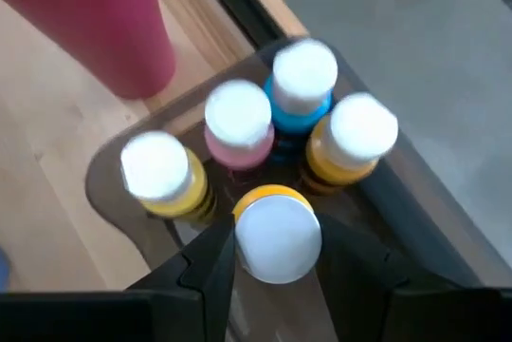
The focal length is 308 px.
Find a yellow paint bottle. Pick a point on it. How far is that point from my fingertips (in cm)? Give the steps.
Where the fingertips would meet: at (279, 225), depth: about 10.9 cm
Yellow paint bottle: at (278, 234), depth: about 9.2 cm
Forward = object depth - fingertip depth = 9.2 - 10.9 = -1.7 cm
Right of the fingertips: about -0.2 cm
Down from the fingertips: about 0.0 cm
Total distance = sqrt(forward^2 + right^2 + down^2) = sqrt((-1.7)^2 + (-0.2)^2 + 0.0^2) = 1.7 cm
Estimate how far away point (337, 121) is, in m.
0.123
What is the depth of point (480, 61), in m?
1.201
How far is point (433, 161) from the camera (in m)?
1.114
